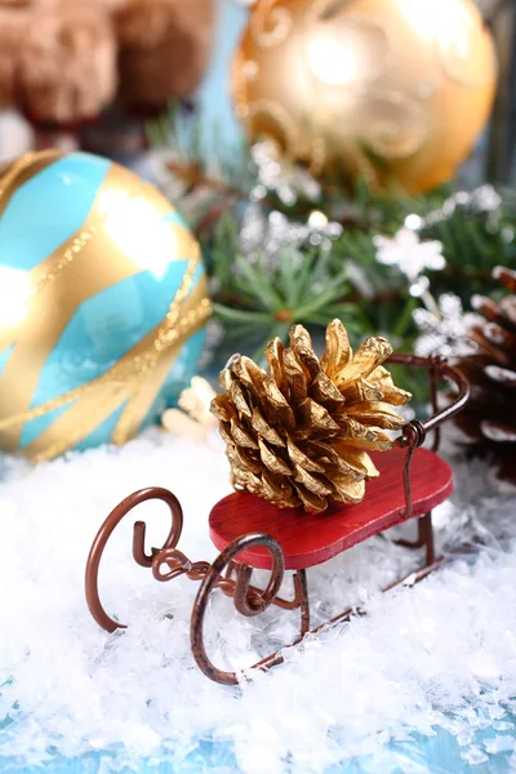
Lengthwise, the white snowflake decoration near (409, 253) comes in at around 2.2 centimetres.
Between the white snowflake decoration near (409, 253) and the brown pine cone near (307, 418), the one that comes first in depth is the brown pine cone.
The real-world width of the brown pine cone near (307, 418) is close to 4.3 centimetres.
